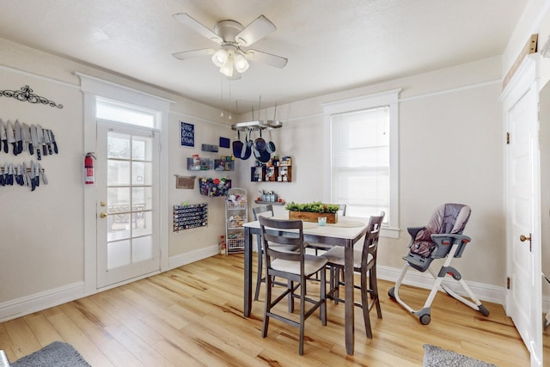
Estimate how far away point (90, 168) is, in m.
2.820
